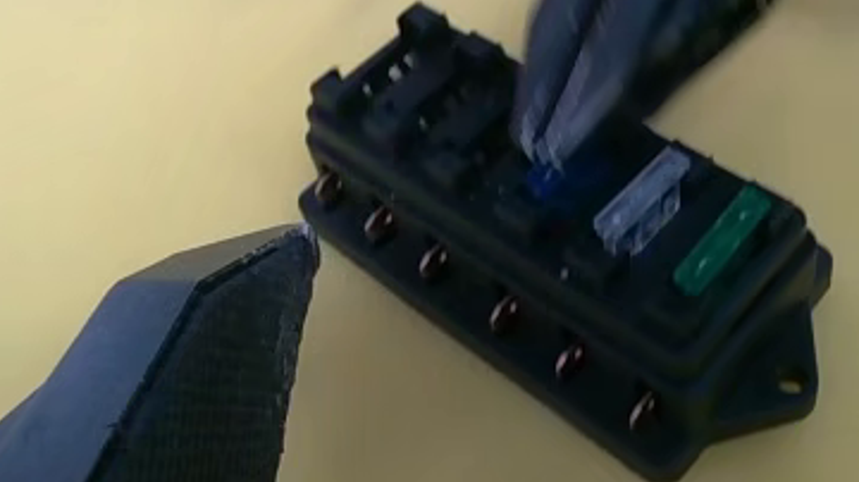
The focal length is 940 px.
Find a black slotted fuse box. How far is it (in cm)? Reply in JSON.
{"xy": [638, 287], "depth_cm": 14.8}
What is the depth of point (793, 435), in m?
0.16
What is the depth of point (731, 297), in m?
0.14
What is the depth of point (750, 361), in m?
0.15
